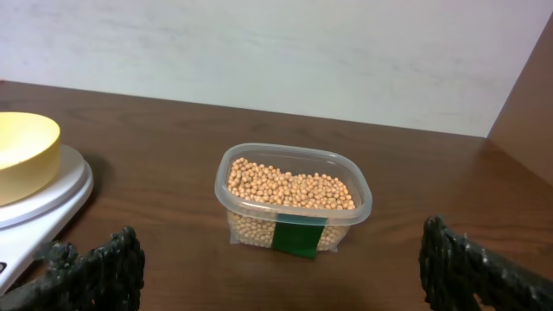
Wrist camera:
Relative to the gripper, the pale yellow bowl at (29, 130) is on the left.
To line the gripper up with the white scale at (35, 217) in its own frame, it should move 226mm left and 92mm down.
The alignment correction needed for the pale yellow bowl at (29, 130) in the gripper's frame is 265mm left and 31mm down.
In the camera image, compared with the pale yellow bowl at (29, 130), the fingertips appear lower.
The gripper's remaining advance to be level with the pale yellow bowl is 210mm.
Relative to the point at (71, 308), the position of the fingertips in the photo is higher.
